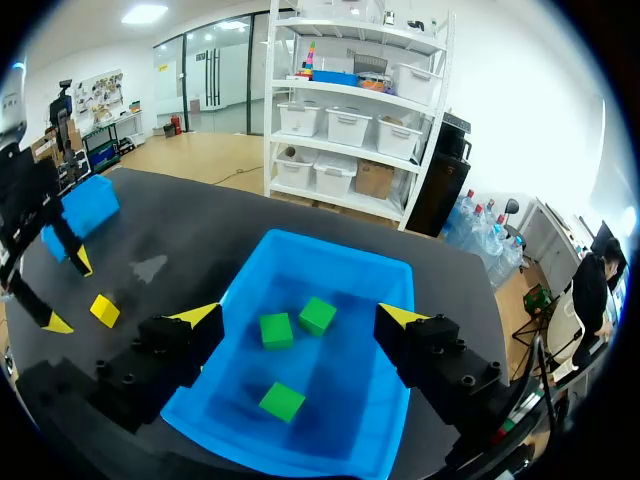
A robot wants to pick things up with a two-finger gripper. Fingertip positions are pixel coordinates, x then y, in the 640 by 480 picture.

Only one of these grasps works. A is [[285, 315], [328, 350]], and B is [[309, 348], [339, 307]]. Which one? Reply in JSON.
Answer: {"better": "B", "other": "blocked"}

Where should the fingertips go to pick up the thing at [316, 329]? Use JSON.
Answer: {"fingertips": [[296, 311], [336, 332]]}

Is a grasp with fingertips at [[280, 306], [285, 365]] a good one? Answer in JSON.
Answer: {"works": true}

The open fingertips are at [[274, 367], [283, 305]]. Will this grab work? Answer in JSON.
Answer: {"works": true}

